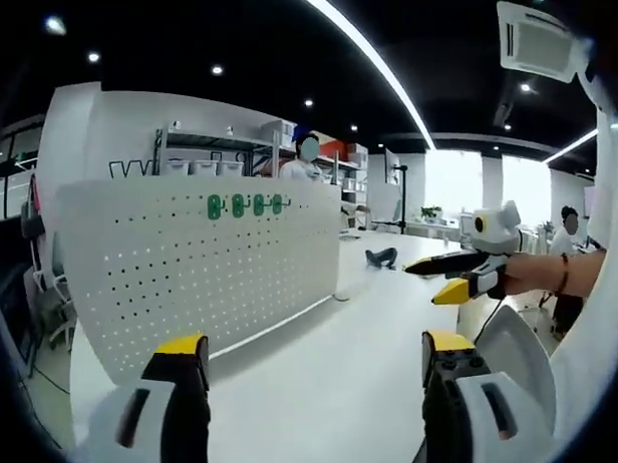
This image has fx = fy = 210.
distance from camera to the spot at x=383, y=360:
37.5cm
distance from camera to the spot at x=343, y=284:
80.6cm
distance from camera to the spot at x=156, y=331:
27.3cm
distance from camera to the spot at x=466, y=95:
221.9cm
distance from camera to the spot at x=376, y=388:
29.8cm
distance from camera to the spot at x=303, y=104:
343.7cm
dist the spot at x=462, y=95 to the spot at x=303, y=104:
289.5cm
the spot at x=383, y=360 → the spot at x=156, y=331 length:
45.8cm
